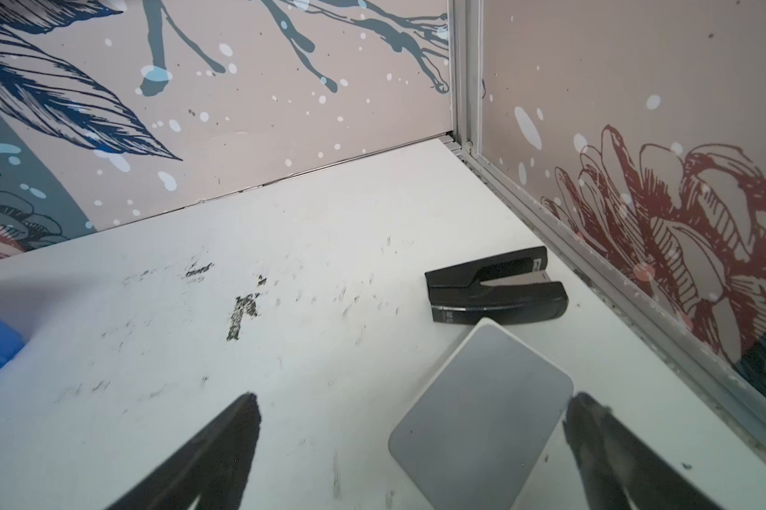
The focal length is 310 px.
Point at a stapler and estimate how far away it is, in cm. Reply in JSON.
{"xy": [496, 294], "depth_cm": 22.9}
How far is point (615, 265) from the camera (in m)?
0.33
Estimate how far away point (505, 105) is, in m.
0.43
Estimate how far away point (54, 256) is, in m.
0.38
